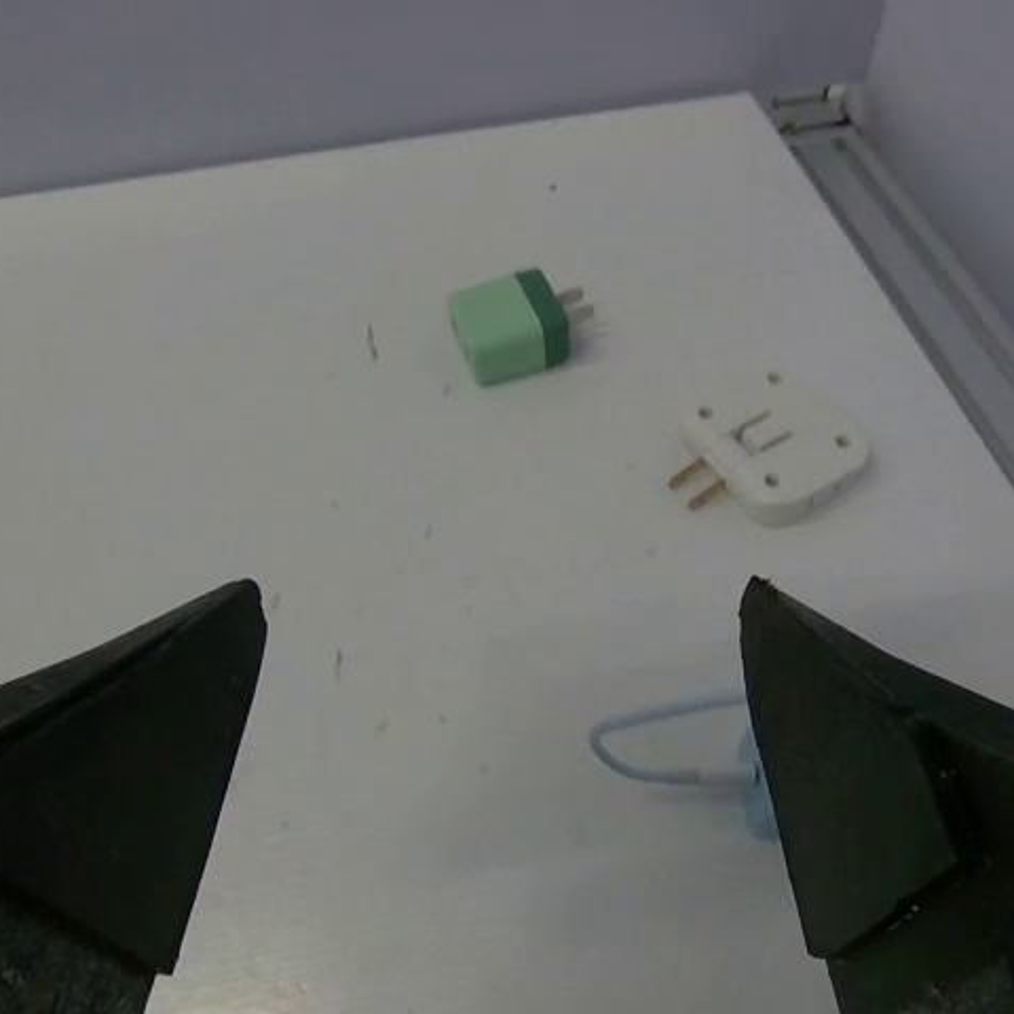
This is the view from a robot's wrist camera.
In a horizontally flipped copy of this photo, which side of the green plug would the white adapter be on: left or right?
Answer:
Left
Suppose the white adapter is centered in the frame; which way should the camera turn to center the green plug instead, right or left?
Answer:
Left
